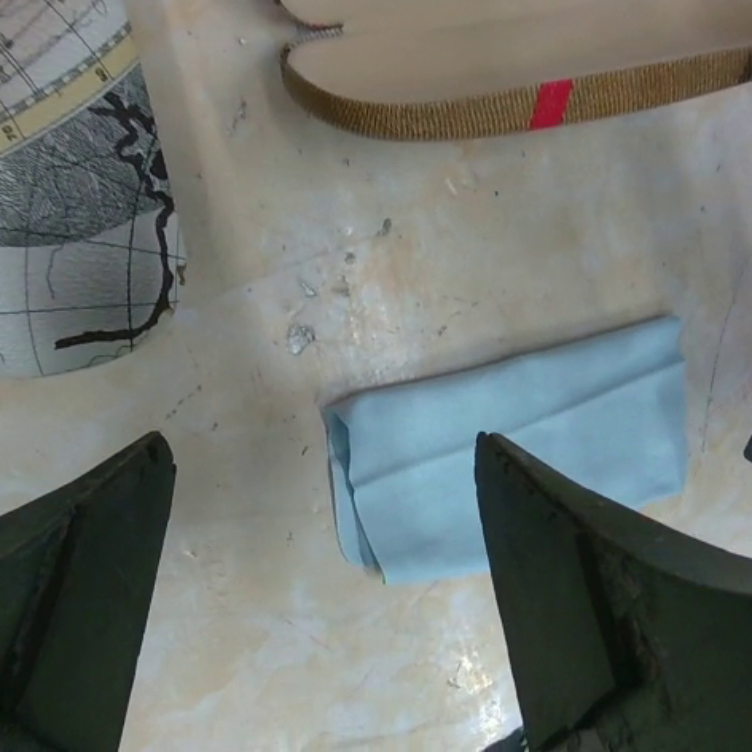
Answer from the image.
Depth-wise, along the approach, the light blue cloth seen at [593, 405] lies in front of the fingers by 5.2 centimetres.
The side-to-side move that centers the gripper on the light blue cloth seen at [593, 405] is 9.6 centimetres to the right.
